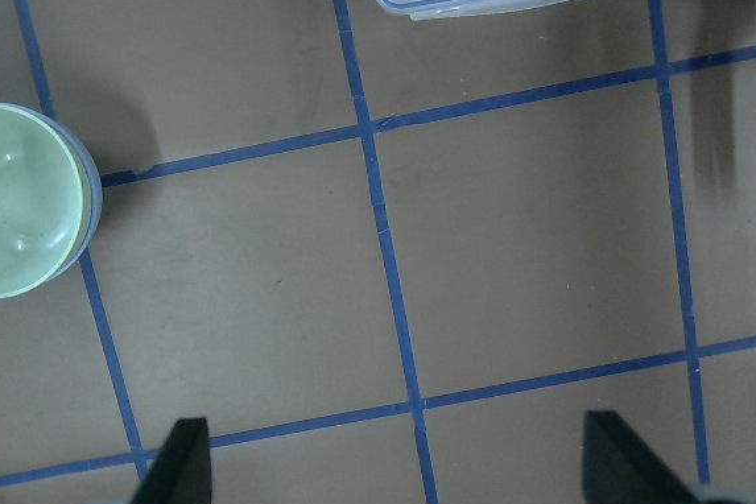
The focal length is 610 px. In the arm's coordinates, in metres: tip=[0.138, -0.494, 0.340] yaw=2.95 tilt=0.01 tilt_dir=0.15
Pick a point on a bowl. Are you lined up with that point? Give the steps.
Bowl: at (11, 201)
Spot straight below the gripper: (367, 237)
Gap right in the image: about -0.283 m
Gap up in the image: about 0.035 m
Image right, in the arm's axes = (cos(yaw), sin(yaw)) = (cos(2.95), sin(2.95)) = (-0.982, 0.190)
Image up, in the arm's axes = (-sin(yaw), cos(yaw)) = (-0.190, -0.982)
Move = gap right * image right + gap up * image up = -0.283 * (-0.982, 0.190) + 0.035 * (-0.190, -0.982) = (0.271, -0.088) m
Target = tip + move = (0.138, -0.494) + (0.271, -0.088) = (0.409, -0.582) m
Length of the move = sqrt(0.271^2 + (-0.088)^2) = 0.285 m
Lined up (within 0.02 m)? 0.285 >= 0.02, so no
